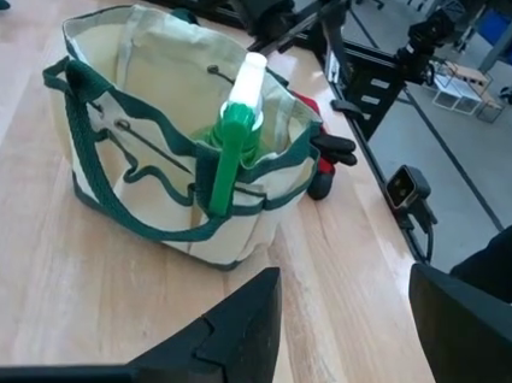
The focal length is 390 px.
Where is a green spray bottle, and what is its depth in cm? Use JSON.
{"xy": [235, 134], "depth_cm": 19.4}
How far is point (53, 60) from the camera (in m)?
0.453
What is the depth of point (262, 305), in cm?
8.1
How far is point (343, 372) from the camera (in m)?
0.322
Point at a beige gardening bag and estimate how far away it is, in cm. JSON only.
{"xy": [125, 57], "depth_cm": 32.4}
